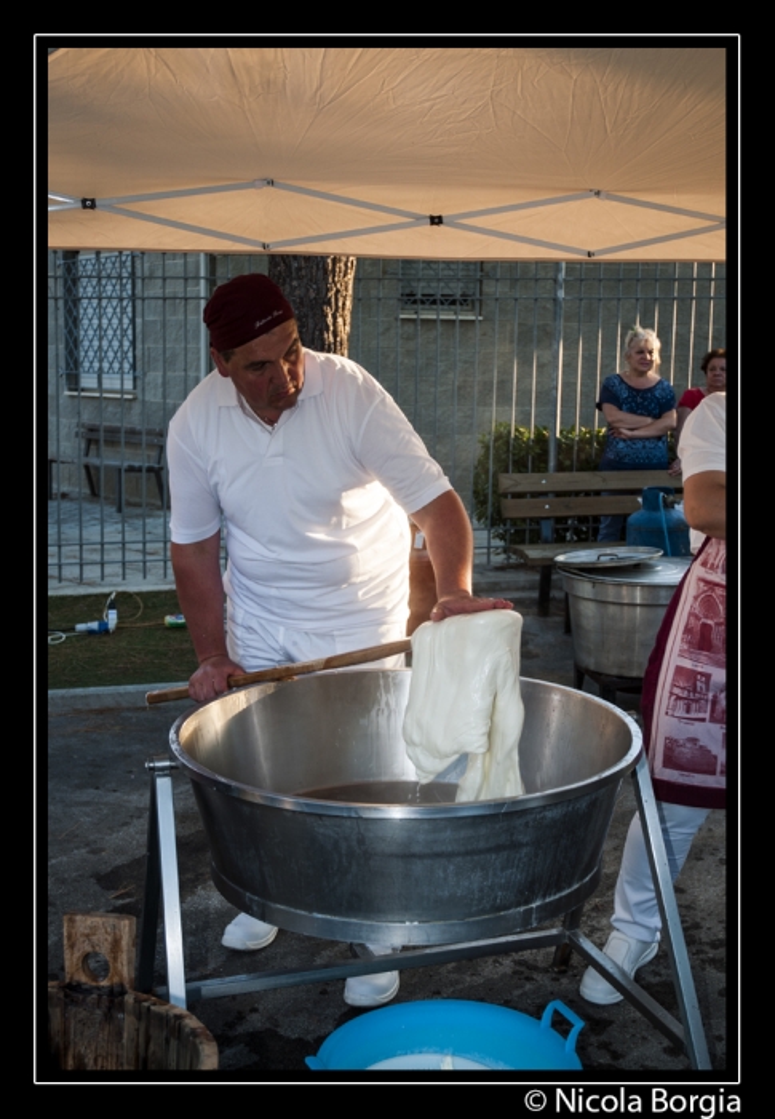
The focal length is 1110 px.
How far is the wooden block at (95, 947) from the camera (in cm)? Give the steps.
Opposite edges: (99, 914), (99, 987)
True span ≈ 12.9 cm
Apparent span = 987 - 914 = 73 px
Depth = focal length × true span / apparent span = 1110 × 12.9 / 73 = 196.2 cm
